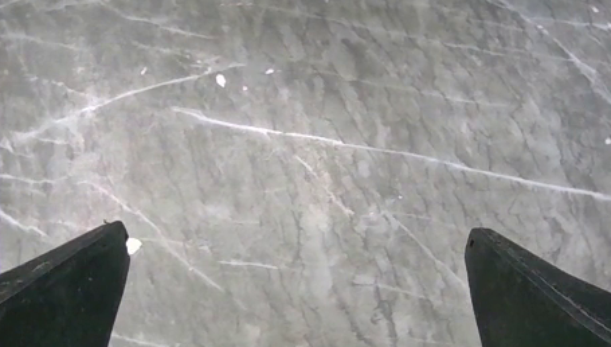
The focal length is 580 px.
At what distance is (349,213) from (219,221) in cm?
7.1

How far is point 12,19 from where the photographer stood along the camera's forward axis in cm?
35.8

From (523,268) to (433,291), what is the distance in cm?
20.4

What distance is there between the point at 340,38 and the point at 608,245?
0.625 feet

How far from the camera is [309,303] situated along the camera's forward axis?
0.306 meters

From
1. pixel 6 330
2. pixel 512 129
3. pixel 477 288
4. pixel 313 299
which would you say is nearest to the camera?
pixel 6 330

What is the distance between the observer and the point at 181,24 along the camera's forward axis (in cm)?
35.4

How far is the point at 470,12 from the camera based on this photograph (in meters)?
0.352

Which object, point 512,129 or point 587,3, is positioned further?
point 587,3

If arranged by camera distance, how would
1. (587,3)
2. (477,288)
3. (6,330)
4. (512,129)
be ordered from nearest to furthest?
(6,330) → (477,288) → (512,129) → (587,3)

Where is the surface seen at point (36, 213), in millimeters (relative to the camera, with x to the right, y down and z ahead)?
(-148, 22, 323)

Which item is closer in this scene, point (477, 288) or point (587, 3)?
point (477, 288)

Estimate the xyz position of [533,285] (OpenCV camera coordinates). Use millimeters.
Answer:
(40, 20, 102)

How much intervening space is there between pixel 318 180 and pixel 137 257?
0.106 m

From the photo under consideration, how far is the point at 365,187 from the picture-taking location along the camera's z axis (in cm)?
32.3

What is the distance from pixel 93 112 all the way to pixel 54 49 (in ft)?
0.163

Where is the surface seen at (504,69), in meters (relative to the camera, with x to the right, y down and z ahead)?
(0.117, -0.061, 0.341)

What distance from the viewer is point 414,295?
30.6cm

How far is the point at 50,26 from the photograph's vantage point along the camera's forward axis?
1.167ft

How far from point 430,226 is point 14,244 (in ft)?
0.744

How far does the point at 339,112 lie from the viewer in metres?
0.336

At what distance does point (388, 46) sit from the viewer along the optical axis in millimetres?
347

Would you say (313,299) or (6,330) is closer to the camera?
(6,330)
